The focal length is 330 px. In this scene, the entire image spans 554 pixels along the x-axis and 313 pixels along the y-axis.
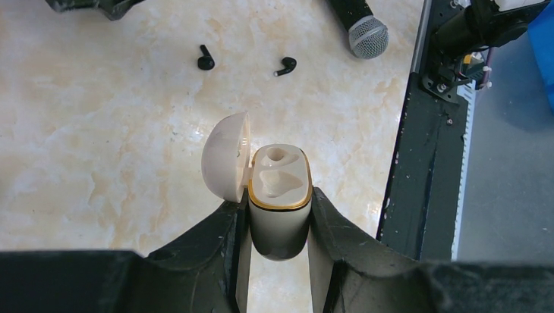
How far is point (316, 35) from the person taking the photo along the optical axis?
0.43m

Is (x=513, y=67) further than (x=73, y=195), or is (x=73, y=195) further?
(x=513, y=67)

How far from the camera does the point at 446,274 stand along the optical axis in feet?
0.11

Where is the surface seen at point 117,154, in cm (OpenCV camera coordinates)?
(-14.9, -0.1, 30.6)

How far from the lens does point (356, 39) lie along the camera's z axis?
41.7 centimetres

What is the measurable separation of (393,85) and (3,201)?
1.510 feet

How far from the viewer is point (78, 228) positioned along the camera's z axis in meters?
0.28

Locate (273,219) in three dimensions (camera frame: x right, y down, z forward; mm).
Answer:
(-1, 21, 108)

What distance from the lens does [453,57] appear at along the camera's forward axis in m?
0.50

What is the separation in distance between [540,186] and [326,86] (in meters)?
0.43

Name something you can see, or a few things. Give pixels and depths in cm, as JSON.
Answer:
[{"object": "cream-white charging case", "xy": [279, 218], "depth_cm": 10.8}]

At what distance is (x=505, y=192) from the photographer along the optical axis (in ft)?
1.67

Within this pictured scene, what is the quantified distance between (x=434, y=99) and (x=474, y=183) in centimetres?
13.8

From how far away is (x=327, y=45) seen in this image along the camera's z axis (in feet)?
1.42

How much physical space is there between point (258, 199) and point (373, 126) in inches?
14.07

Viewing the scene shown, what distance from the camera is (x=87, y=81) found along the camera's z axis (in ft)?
1.01

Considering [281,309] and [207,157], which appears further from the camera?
[281,309]

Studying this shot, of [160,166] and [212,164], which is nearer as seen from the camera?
[212,164]
